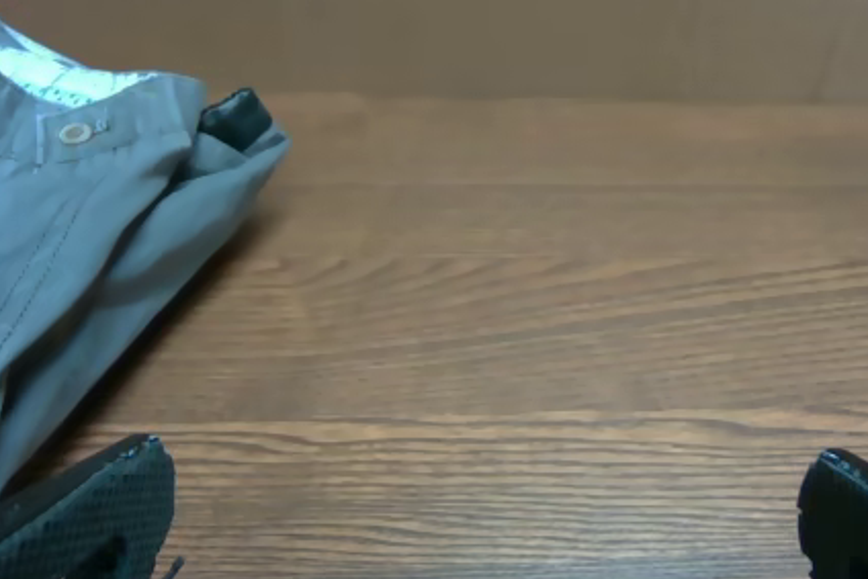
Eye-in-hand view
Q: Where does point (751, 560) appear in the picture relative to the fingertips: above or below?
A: Below.
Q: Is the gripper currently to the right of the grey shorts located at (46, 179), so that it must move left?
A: Yes.
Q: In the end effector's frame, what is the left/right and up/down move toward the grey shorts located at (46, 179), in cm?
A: Left 18.9 cm, down 2.8 cm.
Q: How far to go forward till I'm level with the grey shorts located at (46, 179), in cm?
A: 19.1 cm.
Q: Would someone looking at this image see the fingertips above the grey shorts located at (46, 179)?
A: No.
